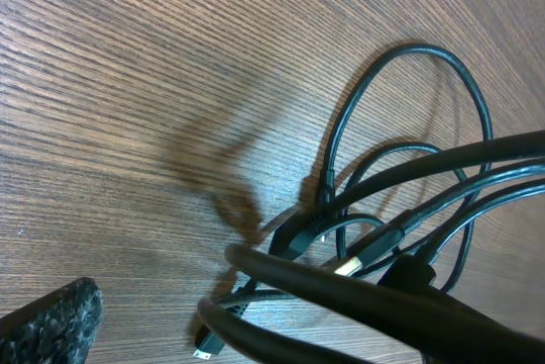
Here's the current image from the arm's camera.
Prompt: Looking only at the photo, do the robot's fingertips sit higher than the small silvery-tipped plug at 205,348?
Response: yep

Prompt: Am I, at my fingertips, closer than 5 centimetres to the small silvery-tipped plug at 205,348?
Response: nope

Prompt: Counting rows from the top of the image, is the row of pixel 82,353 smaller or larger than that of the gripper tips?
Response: larger

